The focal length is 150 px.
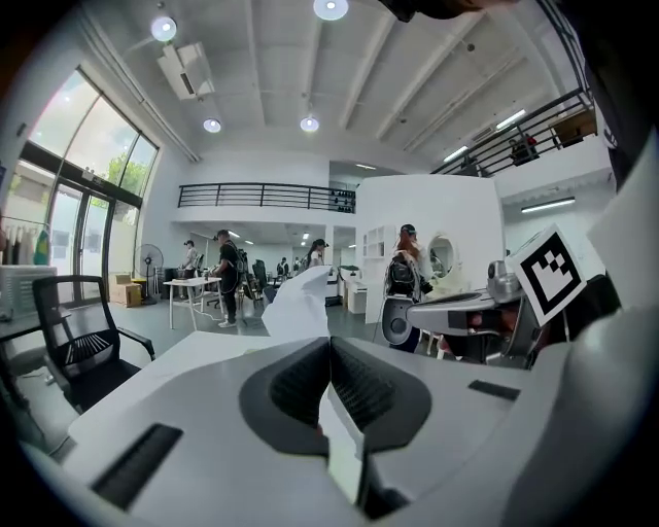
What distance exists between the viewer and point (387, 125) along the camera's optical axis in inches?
192.30

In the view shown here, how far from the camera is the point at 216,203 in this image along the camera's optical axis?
4865 mm

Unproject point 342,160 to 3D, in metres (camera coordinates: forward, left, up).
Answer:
(5.830, -0.565, 4.234)

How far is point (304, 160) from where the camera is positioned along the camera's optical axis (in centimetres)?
561.5

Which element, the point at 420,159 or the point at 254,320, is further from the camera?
the point at 420,159

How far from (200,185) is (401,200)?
271.97 inches

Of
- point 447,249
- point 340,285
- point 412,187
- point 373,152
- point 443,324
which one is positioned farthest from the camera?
point 373,152

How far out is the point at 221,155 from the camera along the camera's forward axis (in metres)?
4.865

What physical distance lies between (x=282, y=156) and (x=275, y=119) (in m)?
1.584

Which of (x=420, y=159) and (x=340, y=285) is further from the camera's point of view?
(x=420, y=159)

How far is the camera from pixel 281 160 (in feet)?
17.767

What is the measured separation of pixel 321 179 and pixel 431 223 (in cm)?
480.5

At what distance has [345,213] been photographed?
5.761 metres

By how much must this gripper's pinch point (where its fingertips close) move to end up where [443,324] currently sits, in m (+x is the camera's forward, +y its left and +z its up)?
(0.038, -0.122, -0.019)

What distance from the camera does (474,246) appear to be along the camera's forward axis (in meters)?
1.628

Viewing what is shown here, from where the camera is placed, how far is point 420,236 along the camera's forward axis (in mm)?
2584

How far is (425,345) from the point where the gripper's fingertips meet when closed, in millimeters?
2800

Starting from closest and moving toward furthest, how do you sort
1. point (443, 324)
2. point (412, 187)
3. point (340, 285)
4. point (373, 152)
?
point (443, 324)
point (412, 187)
point (340, 285)
point (373, 152)

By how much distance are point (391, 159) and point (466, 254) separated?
257.90 inches

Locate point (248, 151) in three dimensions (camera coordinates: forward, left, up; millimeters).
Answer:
(5103, 3207, 4405)

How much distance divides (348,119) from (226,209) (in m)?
5.902

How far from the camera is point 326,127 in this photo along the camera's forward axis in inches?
216.68

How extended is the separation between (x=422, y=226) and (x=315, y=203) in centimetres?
415.1

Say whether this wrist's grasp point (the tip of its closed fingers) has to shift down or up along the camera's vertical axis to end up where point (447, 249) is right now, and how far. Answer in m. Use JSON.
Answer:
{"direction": "up", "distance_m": 0.237}

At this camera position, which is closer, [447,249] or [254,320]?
[447,249]

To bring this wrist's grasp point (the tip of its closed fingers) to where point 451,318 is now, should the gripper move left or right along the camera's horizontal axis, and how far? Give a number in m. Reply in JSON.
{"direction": "right", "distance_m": 0.126}

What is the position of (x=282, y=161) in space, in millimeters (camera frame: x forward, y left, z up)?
(5426, 1821, 3977)
